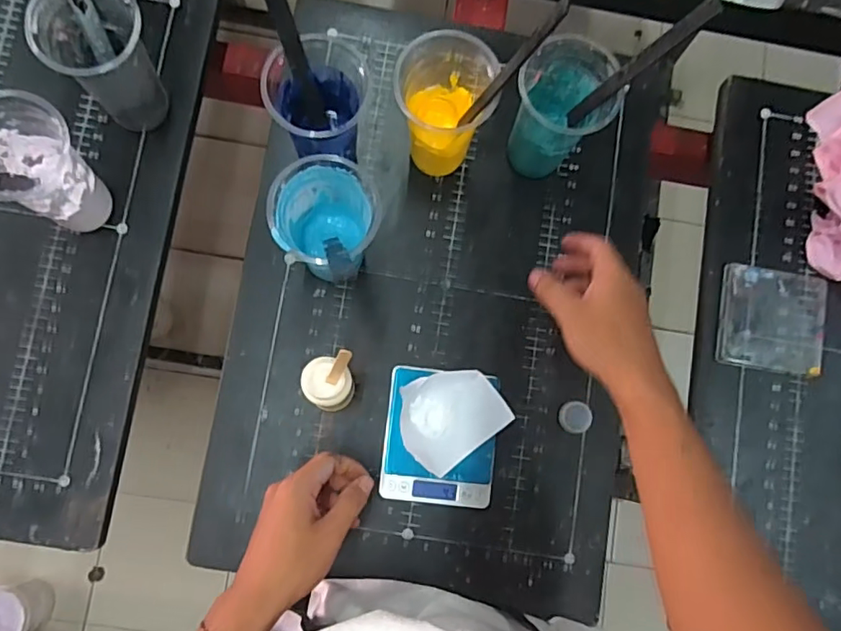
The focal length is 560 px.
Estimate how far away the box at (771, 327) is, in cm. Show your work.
Opposite edges: (718, 312), (824, 328)
Actual size ≈ 11.0 cm
Apparent size = √((824 - 718)² + (328 - 312)²) = 107 px
Distance = focal length × actual size / apparent size = 560 × 11.0 / 107 = 57.6 cm
